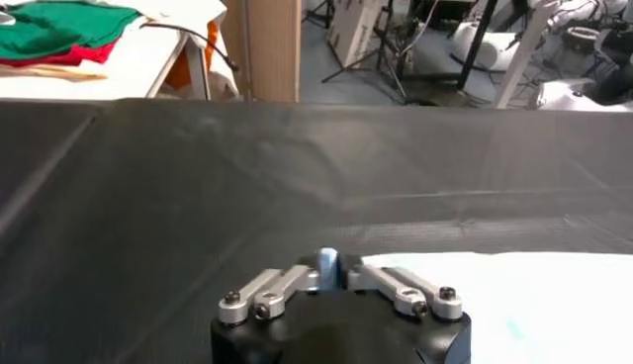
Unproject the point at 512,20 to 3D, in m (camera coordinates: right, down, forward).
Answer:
(1.551, -1.283, 2.542)

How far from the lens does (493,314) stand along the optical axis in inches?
8.32

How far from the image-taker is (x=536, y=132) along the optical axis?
1.258 ft

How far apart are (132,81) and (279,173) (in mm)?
264

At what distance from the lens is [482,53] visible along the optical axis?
245.4 centimetres

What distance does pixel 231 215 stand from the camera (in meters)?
0.26

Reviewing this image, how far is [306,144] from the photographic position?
332 mm

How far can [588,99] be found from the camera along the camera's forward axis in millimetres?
1663

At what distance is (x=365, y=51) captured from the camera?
2.28 metres

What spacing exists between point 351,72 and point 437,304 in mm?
2381

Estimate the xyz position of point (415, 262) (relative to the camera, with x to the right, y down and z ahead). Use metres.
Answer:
(0.073, 0.058, 0.238)

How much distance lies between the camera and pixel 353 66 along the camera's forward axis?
2.36 meters

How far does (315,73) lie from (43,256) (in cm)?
227.3

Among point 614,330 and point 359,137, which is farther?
point 359,137

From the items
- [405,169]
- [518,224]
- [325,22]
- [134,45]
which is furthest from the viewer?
[325,22]

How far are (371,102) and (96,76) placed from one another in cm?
181.3

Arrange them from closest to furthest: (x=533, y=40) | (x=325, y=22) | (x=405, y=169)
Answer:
(x=405, y=169)
(x=533, y=40)
(x=325, y=22)

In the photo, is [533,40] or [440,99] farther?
[440,99]

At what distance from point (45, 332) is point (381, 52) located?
2103 mm

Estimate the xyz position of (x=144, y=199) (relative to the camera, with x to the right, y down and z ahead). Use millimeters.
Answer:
(-140, 13, 263)

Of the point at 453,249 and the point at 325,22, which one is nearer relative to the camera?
the point at 453,249

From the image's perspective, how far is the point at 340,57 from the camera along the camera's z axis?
2452 mm

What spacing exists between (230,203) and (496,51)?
2709mm
